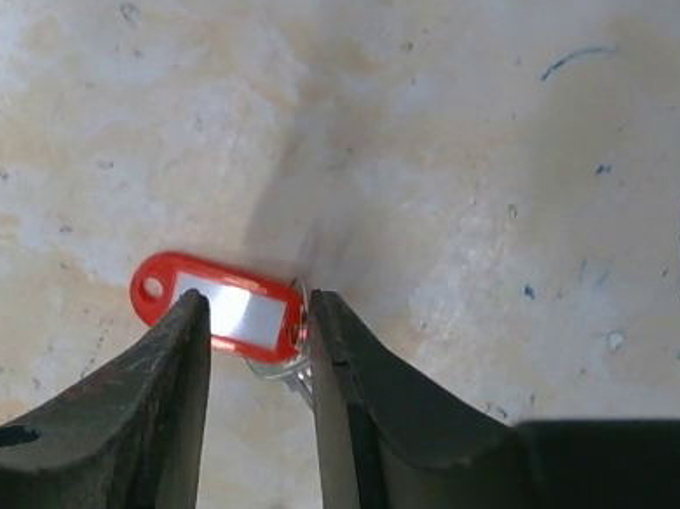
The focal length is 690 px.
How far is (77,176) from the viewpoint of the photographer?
0.173 metres

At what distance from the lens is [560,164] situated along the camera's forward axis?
0.561 feet

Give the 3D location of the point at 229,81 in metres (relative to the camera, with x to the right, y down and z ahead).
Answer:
(-0.027, -0.043, 0.166)

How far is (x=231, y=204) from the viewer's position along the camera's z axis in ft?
0.573

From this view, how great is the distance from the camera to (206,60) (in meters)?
0.164

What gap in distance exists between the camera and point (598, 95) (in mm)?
166

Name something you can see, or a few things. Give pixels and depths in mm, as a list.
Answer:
- red-tagged key [156, 291]: 180 mm

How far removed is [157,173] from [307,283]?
4.8 centimetres

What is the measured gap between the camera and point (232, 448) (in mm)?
195

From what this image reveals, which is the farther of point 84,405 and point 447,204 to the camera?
point 447,204

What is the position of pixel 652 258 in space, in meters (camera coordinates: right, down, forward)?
(0.078, 0.001, 0.178)

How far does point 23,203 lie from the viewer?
0.574 feet

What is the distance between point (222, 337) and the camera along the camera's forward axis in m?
0.183

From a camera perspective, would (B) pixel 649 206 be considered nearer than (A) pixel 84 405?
No

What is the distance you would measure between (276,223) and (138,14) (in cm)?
6.3

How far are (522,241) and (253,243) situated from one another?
6.8 cm

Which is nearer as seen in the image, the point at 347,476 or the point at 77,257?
the point at 347,476
